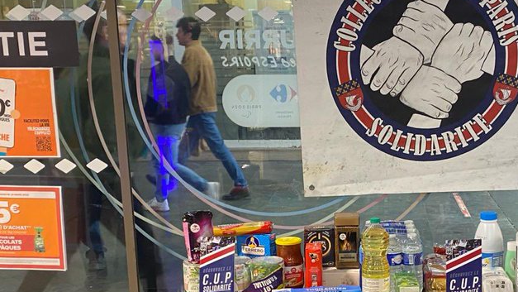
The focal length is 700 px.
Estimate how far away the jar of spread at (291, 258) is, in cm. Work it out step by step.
Edge pixels: (288, 235), (292, 287)
Real size ≈ 18.4 cm
Size in pixels = √((292 - 288)² + (287 - 235)²) = 52 px
Depth = focal length × real size / size in pixels = 700 × 18.4 / 52 = 247.7 cm
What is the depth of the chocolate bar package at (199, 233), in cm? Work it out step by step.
Edge pixels: (196, 211), (198, 262)
Real size ≈ 17.6 cm
Size in pixels = √((198 - 196)² + (262 - 211)²) = 51 px
Depth = focal length × real size / size in pixels = 700 × 17.6 / 51 = 241.6 cm
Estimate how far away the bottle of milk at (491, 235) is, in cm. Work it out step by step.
Edge pixels: (481, 211), (497, 267)
Real size ≈ 20.3 cm
Size in pixels = √((497 - 481)² + (267 - 211)²) = 58 px
Depth = focal length × real size / size in pixels = 700 × 20.3 / 58 = 245.0 cm
